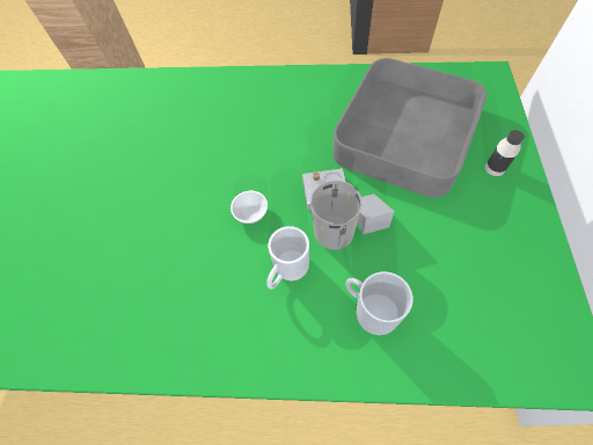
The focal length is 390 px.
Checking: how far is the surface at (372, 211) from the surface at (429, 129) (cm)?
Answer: 31.9 cm
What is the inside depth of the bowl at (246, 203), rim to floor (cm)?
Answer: 2.9 cm
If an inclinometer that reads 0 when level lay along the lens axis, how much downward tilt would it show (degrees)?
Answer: 61°
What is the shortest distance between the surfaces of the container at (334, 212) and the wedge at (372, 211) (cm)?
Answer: 1.3 cm
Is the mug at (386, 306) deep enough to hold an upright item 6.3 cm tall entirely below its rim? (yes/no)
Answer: yes
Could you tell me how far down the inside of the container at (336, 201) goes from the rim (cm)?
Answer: 12.5 cm
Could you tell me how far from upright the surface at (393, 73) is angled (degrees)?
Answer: 0°
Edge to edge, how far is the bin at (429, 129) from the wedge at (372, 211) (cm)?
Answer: 4.1 cm
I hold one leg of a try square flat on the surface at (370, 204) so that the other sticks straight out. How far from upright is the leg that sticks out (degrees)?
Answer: 37°
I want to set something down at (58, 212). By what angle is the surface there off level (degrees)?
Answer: 0°
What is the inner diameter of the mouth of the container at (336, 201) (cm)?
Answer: 9.4 cm
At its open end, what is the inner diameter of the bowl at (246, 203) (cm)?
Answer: 7.6 cm
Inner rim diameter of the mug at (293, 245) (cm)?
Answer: 6.8 cm
